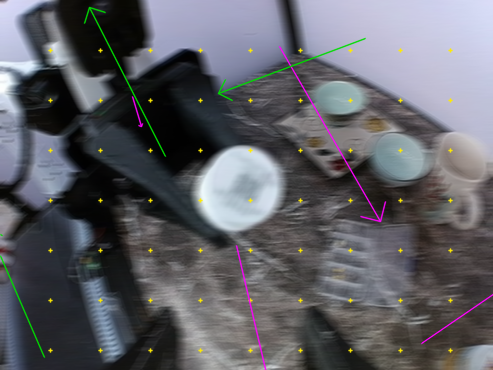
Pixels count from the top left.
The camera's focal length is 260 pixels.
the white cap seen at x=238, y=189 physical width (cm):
2.9
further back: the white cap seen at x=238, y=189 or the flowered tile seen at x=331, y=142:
flowered tile
